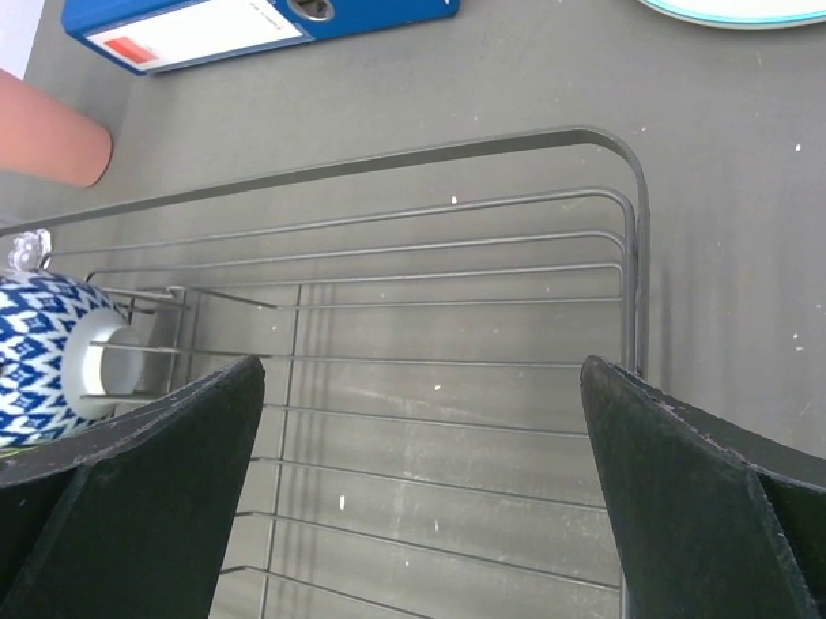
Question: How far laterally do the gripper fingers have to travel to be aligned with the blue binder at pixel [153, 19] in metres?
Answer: Close to 0.199 m left.

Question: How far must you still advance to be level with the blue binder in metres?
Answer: About 0.319 m along the axis.

